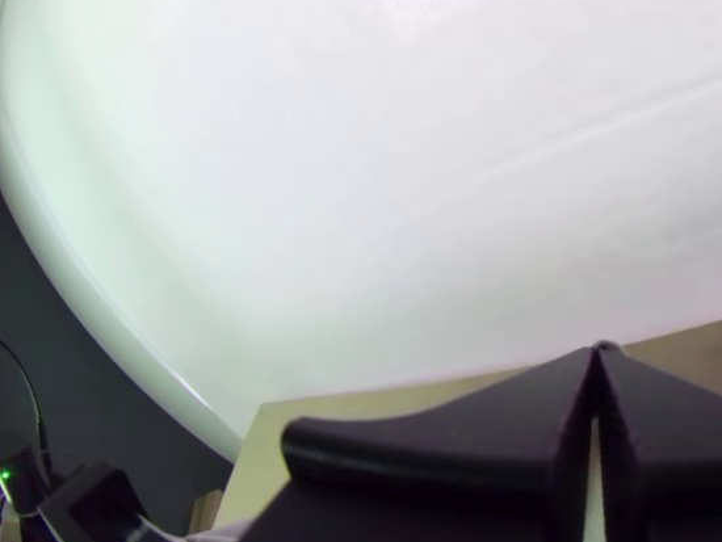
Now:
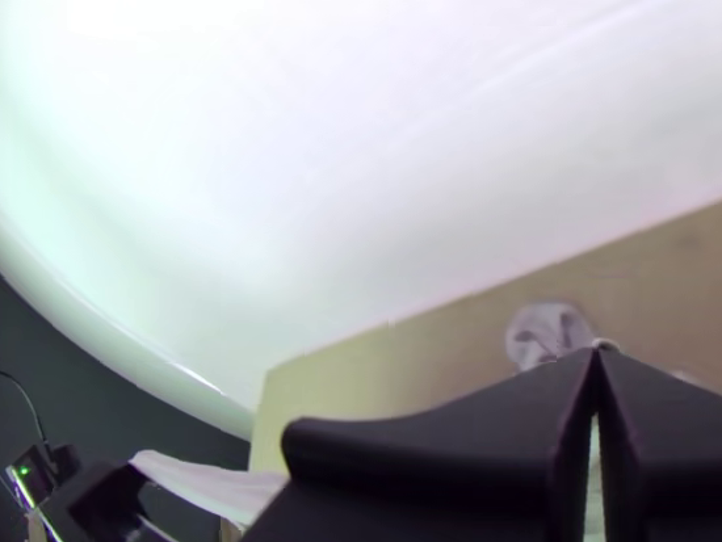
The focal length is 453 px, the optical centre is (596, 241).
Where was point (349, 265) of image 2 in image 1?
[360, 319]
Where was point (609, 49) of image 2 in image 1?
[662, 131]
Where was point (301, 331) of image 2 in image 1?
[301, 374]
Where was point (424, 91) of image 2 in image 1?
[460, 151]
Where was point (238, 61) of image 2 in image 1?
[274, 83]
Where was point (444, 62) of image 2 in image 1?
[485, 123]
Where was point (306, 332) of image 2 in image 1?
[307, 376]
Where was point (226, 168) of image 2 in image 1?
[248, 192]
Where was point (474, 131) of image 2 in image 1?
[508, 203]
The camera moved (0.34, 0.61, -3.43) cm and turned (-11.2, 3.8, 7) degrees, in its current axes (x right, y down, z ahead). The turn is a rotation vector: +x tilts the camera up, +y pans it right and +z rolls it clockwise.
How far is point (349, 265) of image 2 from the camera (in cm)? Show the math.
In image 1: (360, 319)
Lens distortion: too large to triangulate
Estimated depth ~ 55.4 cm
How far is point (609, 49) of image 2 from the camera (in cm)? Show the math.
In image 1: (662, 131)
Lens distortion: too large to triangulate
Estimated depth ~ 38.4 cm
